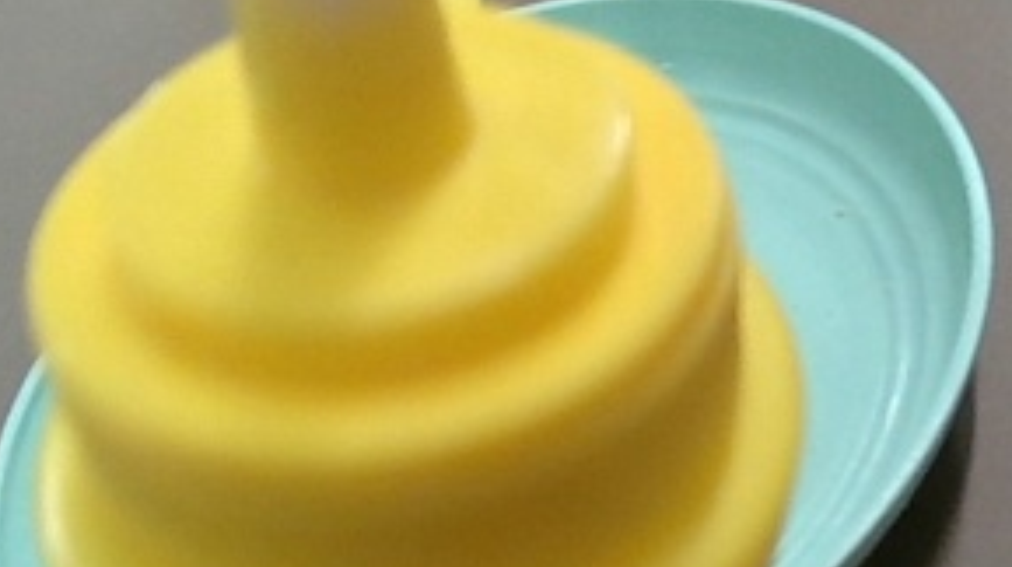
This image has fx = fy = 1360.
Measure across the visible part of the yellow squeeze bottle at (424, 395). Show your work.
Real size ~ 4.5 cm
Endpoints: (36, 321), (792, 467)
Size in pixels = sqrt((792 - 36)**2 + (467 - 321)**2) = 770 px
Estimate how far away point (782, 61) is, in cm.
28.3
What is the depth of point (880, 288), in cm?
25.2
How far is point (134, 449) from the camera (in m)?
0.070
